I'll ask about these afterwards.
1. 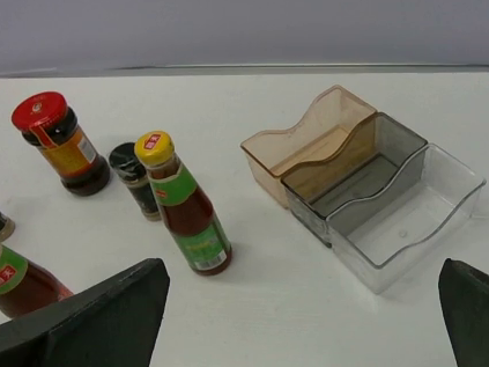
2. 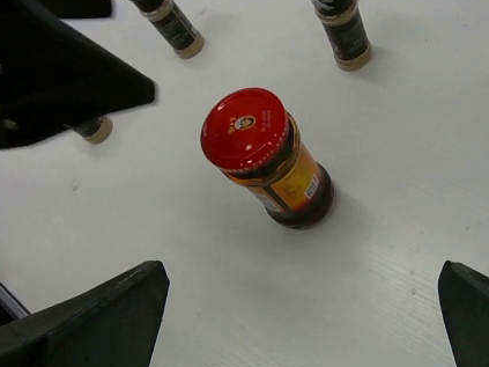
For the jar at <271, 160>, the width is 5.6 centimetres.
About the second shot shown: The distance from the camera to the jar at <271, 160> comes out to 31.0 centimetres.
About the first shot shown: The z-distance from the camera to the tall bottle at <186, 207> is 43.1 centimetres.
